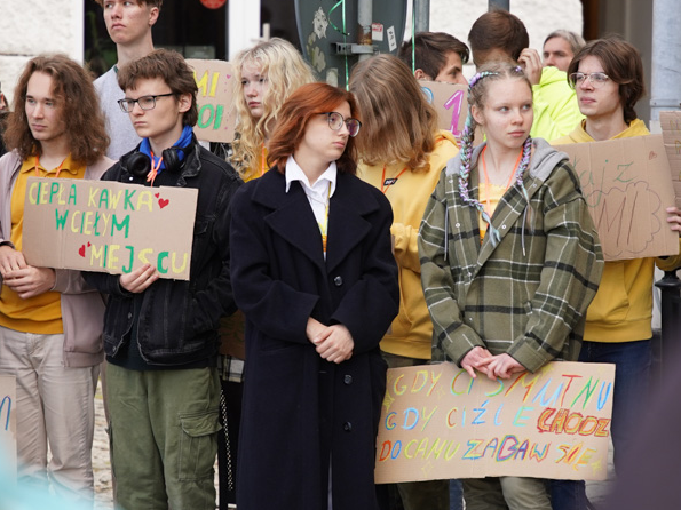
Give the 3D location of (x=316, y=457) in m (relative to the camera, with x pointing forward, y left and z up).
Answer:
(8.42, 0.08, -0.70)

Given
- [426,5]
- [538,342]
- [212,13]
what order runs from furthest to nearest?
[212,13]
[426,5]
[538,342]

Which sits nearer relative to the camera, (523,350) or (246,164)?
(523,350)

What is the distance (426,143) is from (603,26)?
1514 centimetres

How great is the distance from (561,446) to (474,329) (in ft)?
1.72

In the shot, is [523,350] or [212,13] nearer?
[523,350]

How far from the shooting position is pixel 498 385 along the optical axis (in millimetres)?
8553

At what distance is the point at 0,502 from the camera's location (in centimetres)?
135

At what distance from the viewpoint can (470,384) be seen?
861cm

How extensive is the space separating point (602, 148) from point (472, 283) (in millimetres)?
1274

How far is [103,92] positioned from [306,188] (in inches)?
107

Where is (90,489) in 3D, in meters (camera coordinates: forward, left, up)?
(10.11, 1.03, -0.97)

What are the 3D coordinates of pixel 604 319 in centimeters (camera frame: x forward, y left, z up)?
(943, -102, -25)

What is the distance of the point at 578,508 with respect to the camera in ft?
29.2

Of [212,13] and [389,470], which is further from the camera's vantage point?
[212,13]

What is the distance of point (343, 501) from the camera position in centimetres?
852

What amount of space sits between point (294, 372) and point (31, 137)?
2.22 metres

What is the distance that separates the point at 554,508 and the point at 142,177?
7.13 ft

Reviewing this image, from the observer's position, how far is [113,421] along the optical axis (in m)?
9.71

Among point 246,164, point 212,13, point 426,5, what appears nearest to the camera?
point 246,164

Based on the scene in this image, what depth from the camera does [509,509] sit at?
348 inches

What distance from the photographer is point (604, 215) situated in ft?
31.6

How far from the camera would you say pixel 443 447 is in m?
8.67
